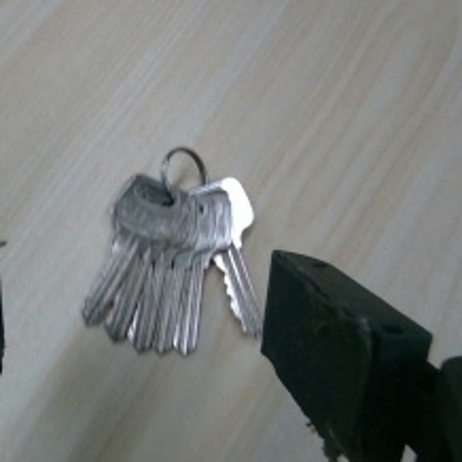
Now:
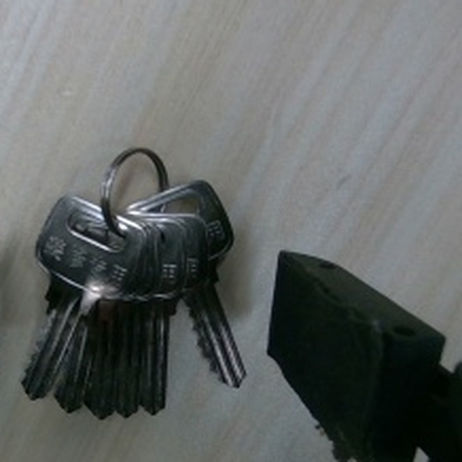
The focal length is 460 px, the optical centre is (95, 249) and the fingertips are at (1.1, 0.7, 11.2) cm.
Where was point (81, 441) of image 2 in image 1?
[119, 372]
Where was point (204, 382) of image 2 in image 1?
[229, 336]
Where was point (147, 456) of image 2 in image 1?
[175, 395]
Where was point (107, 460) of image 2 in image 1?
[139, 395]
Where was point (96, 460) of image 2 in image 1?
[128, 394]
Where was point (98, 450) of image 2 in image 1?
[133, 383]
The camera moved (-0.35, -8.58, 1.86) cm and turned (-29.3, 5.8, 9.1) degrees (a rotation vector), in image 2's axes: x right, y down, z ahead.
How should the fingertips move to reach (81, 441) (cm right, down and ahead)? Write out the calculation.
Match in image 1: (119, 372)
Lens distortion: small
With the camera's turn undone = (119, 372) rotated by (29.3, -5.8, -9.1) degrees = (72, 131)
Shift in y = 131 - 441 = -310 px
Pixels from centre = 131 - 249 = -118 px
Depth = (focal length * move down - pixels from centre * move ahead) / shift = (460 * (-8.58) - (-118) * 1.86) / (-310) = (-3946.8 - (-219.48)) / (-310) = -3727.32 / (-310) = 12.0 cm
Right of the camera = (x - centre x) * depth / focal length = (81 - 95) * 12.0 / 460 = -0.4 cm
Down from the camera = (y - centre y) * depth / focal length = (441 - 249) * 12.0 / 460 = 5.0 cm
Offset = (right, down, depth) - fingertips = (-0.4, 5.0, 12.0) - (1.1, 0.7, 11.2) = (-1.5, 4.3, 0.8) cm
Would closing now pinch that exact spot? no
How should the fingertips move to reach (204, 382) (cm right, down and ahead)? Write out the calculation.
Match in image 1: (229, 336)
Lens distortion: small
With the camera's turn undone = (229, 336) rotated by (29.3, -5.8, -9.1) degrees = (177, 76)
Shift in y = 76 - 382 = -306 px
Pixels from centre = 76 - 249 = -173 px
Depth = (focal length * move down - pixels from centre * move ahead) / shift = (460 * (-8.58) - (-173) * 1.86) / (-306) = (-3946.8 - (-321.78)) / (-306) = -3625.02 / (-306) = 11.8 cm
Right of the camera = (x - centre x) * depth / focal length = (204 - 95) * 11.8 / 460 = 2.8 cm
Down from the camera = (y - centre y) * depth / focal length = (382 - 249) * 11.8 / 460 = 3.4 cm
Offset = (right, down, depth) - fingertips = (2.8, 3.4, 11.8) - (1.1, 0.7, 11.2) = (1.7, 2.7, 0.6) cm
Would closing now pinch that exact spot? no
